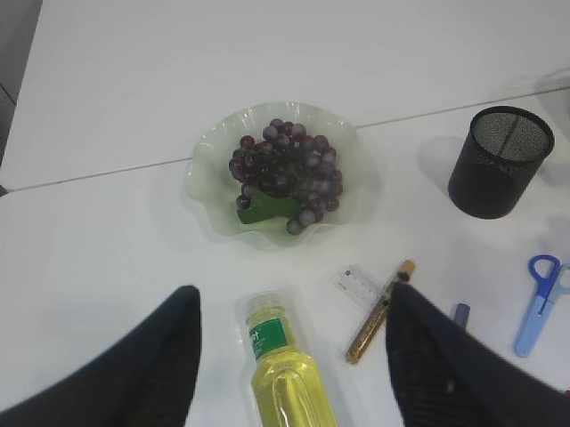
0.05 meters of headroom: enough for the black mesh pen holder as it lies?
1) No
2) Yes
1) No
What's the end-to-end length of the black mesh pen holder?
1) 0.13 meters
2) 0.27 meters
1) 0.13 meters
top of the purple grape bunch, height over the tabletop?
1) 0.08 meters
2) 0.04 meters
1) 0.08 meters
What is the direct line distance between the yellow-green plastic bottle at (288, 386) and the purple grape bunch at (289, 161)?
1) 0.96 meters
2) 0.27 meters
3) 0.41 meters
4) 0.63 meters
2) 0.27 meters
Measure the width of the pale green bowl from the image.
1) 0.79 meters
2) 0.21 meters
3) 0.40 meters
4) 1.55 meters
2) 0.21 meters
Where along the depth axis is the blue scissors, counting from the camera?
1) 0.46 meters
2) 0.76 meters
1) 0.46 meters
